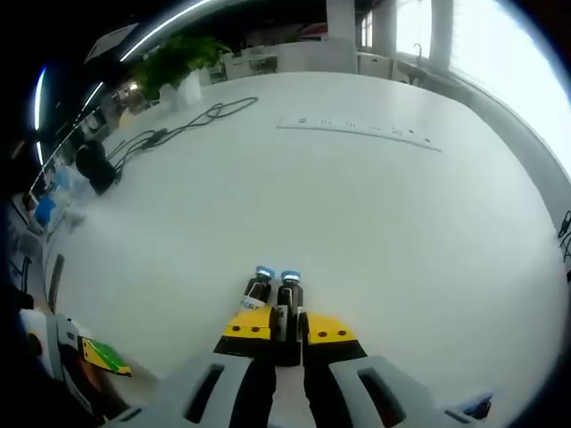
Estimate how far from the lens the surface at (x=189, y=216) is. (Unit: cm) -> Approx. 19.1cm
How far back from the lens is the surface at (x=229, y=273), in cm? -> Approx. 14.7cm
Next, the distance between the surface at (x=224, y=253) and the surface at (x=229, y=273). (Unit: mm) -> Approx. 21mm
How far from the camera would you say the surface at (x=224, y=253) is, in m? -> Approx. 0.159m
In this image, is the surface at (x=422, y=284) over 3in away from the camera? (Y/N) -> Y
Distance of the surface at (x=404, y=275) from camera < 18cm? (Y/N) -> Y
